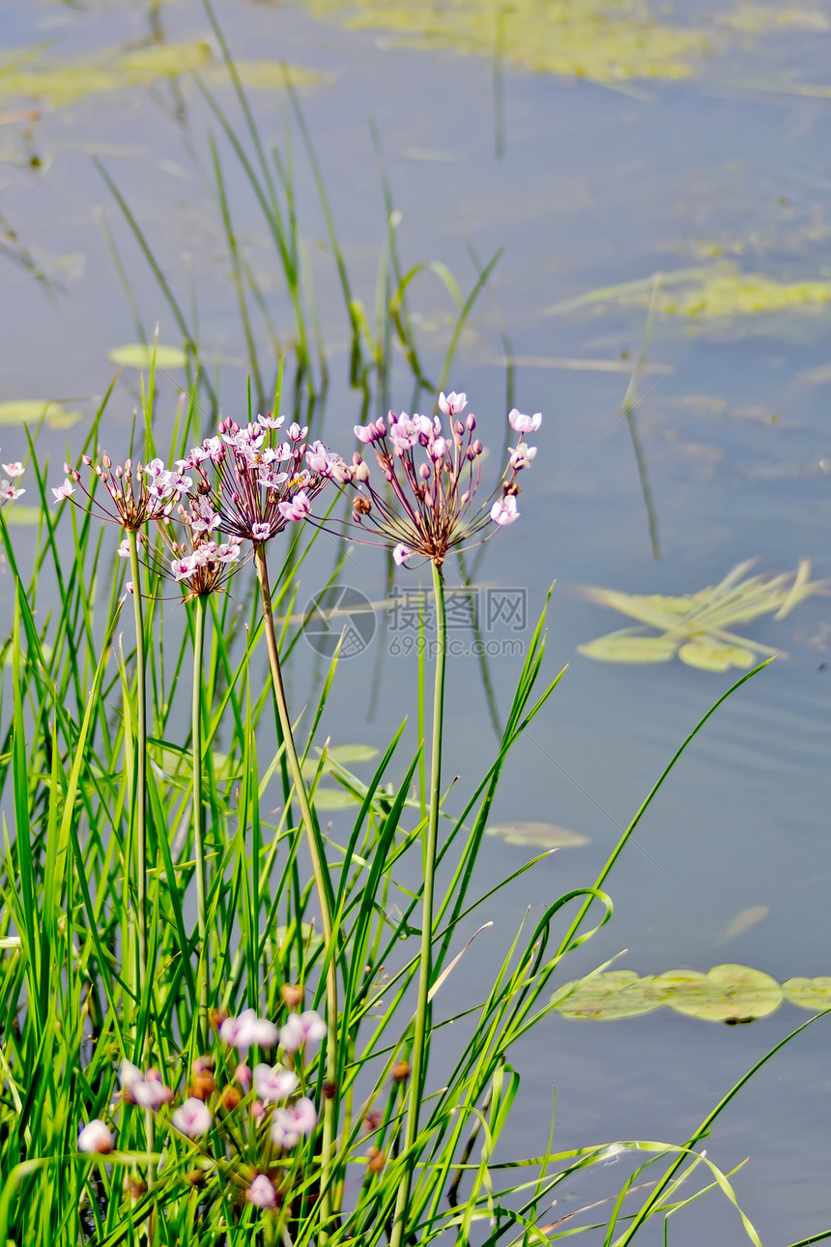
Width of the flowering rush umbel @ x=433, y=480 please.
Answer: 3.5 inches
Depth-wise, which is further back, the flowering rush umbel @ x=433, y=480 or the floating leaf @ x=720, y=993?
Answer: The floating leaf
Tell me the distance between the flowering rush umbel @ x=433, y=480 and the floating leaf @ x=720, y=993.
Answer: 20.5 inches
